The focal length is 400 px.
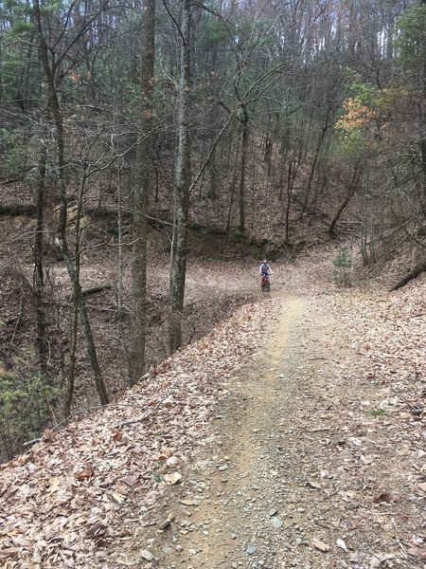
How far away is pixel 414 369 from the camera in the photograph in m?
6.55

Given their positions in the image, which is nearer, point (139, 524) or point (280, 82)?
point (139, 524)

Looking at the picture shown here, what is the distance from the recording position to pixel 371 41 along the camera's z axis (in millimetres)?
24938

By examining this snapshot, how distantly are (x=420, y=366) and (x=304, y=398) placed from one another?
214 centimetres

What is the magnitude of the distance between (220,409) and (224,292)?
48.6ft

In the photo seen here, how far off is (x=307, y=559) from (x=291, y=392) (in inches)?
124

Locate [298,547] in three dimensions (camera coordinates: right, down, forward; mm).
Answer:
(737, 2260, 3449)

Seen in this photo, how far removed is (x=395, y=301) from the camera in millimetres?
13680

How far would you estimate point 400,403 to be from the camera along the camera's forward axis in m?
5.56

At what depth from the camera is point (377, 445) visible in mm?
4719

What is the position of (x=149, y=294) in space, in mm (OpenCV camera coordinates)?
(-3227, 502, 20250)

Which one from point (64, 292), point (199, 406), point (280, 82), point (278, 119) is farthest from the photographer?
point (278, 119)

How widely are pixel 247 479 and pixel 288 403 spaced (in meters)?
1.84

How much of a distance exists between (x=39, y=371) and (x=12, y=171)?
9254mm

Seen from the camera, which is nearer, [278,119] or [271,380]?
[271,380]

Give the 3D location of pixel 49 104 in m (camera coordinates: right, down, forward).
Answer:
(-3.68, -4.04, 9.03)

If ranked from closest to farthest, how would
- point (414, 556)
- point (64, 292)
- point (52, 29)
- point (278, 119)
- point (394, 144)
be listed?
point (414, 556) → point (52, 29) → point (394, 144) → point (64, 292) → point (278, 119)

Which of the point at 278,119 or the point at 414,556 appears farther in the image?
the point at 278,119

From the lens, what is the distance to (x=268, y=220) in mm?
30094

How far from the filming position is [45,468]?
206 inches

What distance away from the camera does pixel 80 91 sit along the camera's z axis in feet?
55.4

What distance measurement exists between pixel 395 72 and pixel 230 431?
20292 mm

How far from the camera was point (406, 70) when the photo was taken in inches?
610
